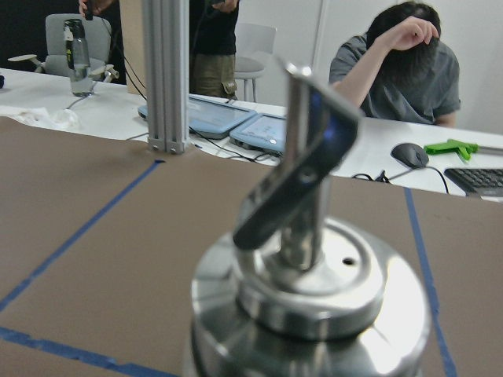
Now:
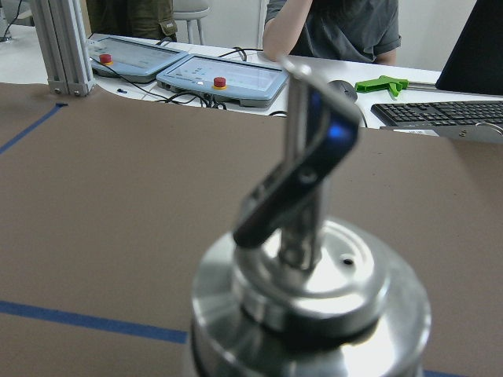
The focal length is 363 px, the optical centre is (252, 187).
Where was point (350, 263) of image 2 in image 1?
moved
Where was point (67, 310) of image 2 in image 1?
out of view
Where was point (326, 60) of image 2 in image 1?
[388, 121]
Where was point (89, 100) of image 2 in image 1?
[183, 158]
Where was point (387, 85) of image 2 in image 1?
[457, 148]
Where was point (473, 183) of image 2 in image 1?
out of view
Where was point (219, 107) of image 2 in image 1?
hidden
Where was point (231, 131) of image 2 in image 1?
hidden
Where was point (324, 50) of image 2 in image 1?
[384, 112]
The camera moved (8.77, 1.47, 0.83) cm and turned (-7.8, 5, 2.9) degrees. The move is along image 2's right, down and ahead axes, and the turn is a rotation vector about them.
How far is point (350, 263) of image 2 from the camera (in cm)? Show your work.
Same point in image 1: it moved, so can't triangulate
Depth ≈ 16.6 cm
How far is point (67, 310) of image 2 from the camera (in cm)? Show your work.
Same point in image 1: out of view, so can't triangulate
Depth ≈ 28.7 cm
